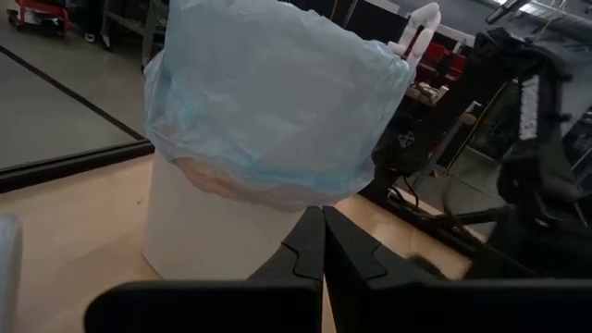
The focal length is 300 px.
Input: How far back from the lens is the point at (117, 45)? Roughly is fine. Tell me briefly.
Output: 3514 mm, roughly.
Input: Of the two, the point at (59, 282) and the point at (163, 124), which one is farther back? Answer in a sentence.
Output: The point at (59, 282) sits farther back.
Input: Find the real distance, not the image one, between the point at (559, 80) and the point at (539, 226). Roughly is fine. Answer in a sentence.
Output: My estimate is 207 mm.
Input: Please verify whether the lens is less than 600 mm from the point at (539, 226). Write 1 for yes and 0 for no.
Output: 1
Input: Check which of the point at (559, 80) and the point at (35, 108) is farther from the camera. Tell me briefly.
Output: The point at (35, 108), I'd say.
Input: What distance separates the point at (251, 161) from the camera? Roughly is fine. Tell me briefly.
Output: Close to 199 mm.
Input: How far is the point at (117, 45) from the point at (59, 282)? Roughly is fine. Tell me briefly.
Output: Around 4076 mm, point to point.
